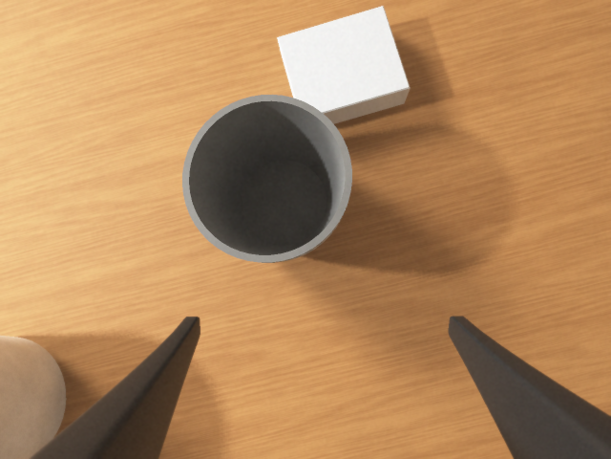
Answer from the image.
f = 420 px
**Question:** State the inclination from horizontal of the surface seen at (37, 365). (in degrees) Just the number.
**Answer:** 79

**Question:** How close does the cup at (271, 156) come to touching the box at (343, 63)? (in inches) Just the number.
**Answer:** 0.5

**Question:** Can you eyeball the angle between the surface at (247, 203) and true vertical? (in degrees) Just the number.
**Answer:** 90

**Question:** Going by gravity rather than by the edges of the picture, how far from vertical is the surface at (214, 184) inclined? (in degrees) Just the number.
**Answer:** 8

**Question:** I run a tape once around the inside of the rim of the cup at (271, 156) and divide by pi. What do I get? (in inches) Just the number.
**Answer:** 3.3

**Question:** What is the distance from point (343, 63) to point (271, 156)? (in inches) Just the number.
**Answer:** 3.1

